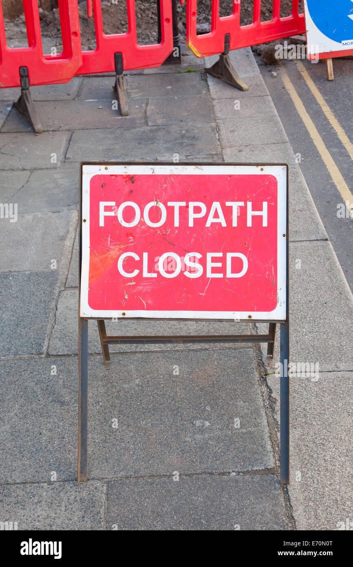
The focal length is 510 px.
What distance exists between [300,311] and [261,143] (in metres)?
2.95

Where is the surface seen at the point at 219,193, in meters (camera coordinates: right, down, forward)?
(0.23, -0.48, 2.67)

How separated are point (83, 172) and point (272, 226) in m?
1.04

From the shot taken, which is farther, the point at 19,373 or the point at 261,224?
the point at 19,373

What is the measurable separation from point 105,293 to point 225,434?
110 centimetres

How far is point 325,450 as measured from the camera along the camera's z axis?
112 inches

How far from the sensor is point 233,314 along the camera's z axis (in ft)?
8.76

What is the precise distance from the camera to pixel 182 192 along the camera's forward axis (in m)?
2.68

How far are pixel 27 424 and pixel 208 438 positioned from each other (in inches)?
43.1

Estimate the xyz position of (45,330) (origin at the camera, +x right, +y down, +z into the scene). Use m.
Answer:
(-0.97, 0.35, 3.76)

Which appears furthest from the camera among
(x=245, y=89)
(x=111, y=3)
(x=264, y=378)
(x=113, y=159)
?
(x=111, y=3)

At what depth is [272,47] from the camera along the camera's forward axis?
28.2 ft

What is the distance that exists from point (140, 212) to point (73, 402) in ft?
4.33

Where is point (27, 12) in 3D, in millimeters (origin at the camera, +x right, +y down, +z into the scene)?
(-1829, -3316, 6195)

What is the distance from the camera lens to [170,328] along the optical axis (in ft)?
12.3

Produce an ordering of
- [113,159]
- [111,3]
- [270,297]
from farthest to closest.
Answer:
[111,3], [113,159], [270,297]

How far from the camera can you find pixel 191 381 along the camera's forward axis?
131 inches

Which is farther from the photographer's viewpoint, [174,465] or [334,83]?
[334,83]

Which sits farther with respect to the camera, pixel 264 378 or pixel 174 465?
pixel 264 378

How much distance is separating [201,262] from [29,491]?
5.03ft

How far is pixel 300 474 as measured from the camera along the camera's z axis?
8.98ft

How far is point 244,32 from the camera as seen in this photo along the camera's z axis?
7.53 m

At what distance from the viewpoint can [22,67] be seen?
636 cm
